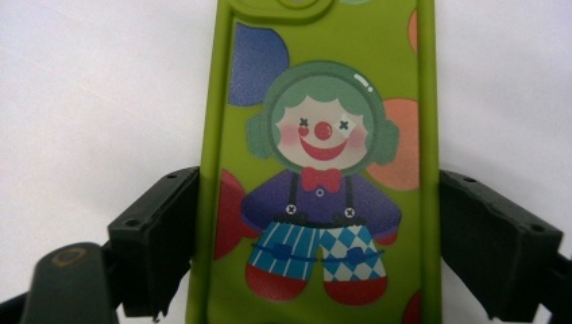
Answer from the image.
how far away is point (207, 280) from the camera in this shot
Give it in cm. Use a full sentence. The depth of point (207, 280) is 8.0 cm.
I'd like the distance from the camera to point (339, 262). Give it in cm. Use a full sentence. Seen from the camera, point (339, 262) lies at a depth of 8.0 cm.
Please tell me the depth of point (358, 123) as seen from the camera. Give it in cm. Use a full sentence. Relative to the camera, point (358, 123) sits at a depth of 8.5 cm.
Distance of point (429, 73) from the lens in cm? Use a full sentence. The range from the camera to point (429, 73) is 8.6 cm.
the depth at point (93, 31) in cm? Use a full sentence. The distance between the lens and point (93, 31) is 11.4 cm.
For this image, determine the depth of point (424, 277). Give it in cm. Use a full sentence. Point (424, 277) appears at a camera distance of 7.9 cm.
